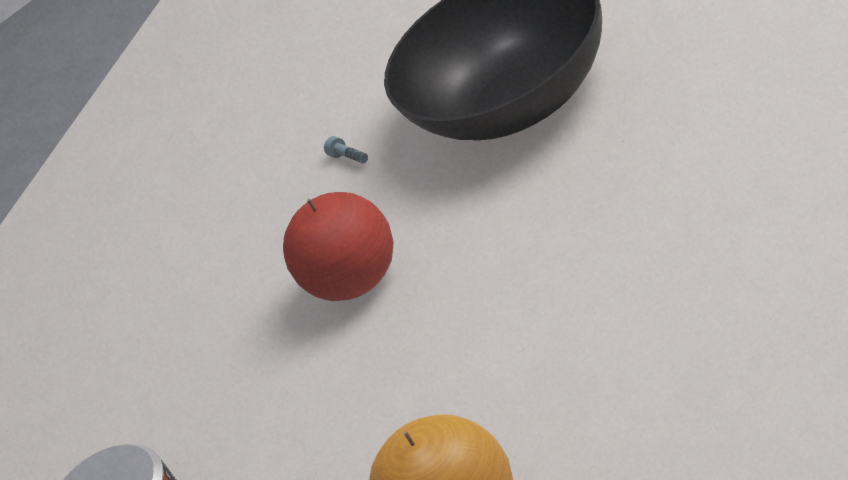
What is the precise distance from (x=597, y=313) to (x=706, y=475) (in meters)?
0.17

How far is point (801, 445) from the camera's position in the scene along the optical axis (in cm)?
109.5

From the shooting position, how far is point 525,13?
147.5 cm

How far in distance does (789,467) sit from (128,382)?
1.681 ft

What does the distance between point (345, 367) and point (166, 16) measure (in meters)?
0.56

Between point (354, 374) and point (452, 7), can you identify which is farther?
point (452, 7)

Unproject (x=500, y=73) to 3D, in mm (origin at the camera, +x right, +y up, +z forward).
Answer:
(56, 122, 1469)

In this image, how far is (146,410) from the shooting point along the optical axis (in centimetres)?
136.9

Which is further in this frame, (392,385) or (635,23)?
(635,23)

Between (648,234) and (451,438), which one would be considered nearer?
(451,438)

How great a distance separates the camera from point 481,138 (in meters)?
1.39

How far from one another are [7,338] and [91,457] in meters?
0.24

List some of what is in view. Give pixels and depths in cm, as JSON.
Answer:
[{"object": "bolt", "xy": [341, 149], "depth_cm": 147.4}]

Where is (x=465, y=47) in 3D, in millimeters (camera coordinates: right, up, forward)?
(31, 142, 1483)

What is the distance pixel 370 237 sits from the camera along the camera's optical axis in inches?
51.99

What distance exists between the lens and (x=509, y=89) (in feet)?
4.75

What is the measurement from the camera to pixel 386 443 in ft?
3.72

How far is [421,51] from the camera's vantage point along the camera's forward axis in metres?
1.47
